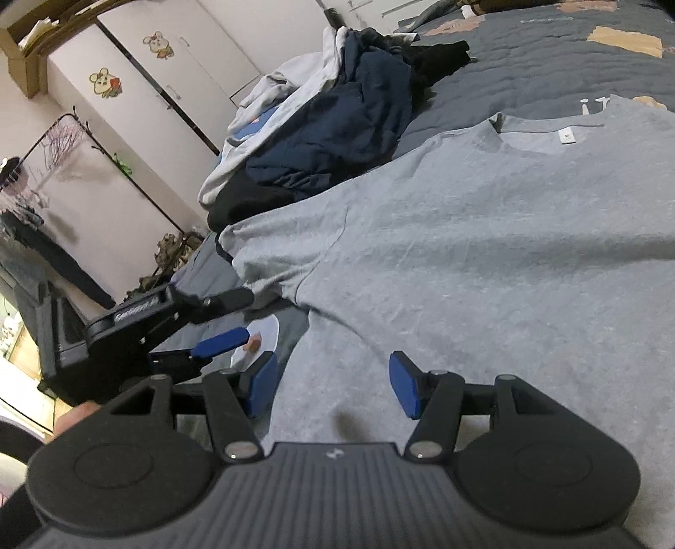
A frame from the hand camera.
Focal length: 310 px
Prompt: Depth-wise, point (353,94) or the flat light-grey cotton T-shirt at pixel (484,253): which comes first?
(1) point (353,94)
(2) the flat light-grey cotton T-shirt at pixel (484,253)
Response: (2) the flat light-grey cotton T-shirt at pixel (484,253)

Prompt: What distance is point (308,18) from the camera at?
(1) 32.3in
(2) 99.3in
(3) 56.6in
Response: (3) 56.6in

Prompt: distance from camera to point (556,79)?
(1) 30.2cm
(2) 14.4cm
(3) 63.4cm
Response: (1) 30.2cm

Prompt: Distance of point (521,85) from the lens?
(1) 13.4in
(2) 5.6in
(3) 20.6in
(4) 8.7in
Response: (1) 13.4in

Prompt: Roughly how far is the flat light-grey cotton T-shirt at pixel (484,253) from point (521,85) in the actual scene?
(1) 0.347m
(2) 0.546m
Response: (1) 0.347m

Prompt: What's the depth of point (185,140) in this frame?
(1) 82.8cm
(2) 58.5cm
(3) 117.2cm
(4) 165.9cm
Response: (4) 165.9cm

